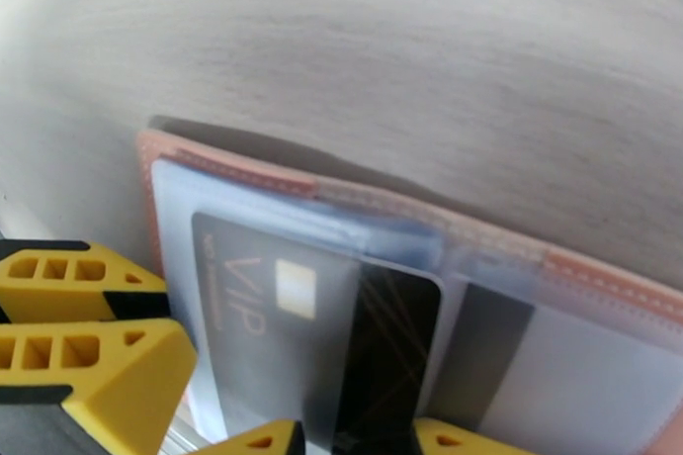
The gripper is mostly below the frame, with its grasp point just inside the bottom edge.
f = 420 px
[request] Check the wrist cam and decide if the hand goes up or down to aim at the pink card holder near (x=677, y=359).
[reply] up
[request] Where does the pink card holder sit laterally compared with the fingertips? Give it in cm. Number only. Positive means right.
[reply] 5.8
